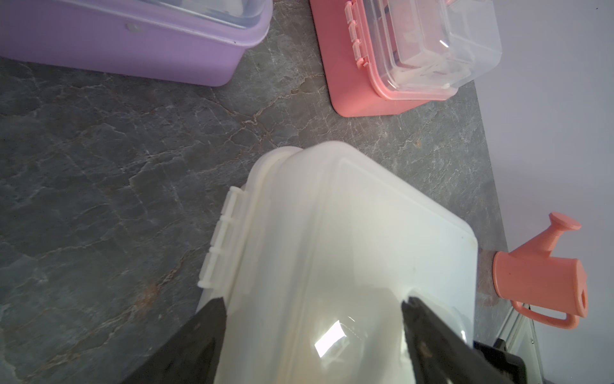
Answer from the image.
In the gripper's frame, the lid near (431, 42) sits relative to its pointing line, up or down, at 11cm up.
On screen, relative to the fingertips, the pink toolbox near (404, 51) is higher.
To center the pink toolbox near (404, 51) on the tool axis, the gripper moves 8cm right and 10cm up.
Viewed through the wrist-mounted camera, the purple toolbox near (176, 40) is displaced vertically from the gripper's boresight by 10cm up.
